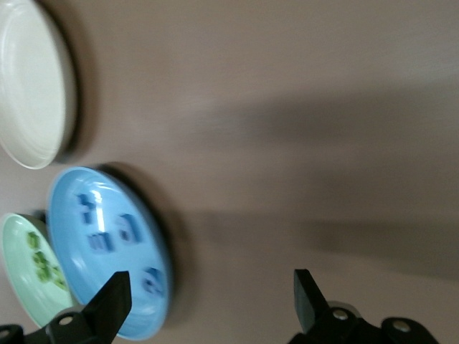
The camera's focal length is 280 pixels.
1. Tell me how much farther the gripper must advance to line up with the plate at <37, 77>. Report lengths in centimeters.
approx. 17.9 centimeters
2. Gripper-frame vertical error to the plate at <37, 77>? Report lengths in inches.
6.0 inches up
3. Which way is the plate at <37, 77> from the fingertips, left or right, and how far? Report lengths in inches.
8.4 inches to the left
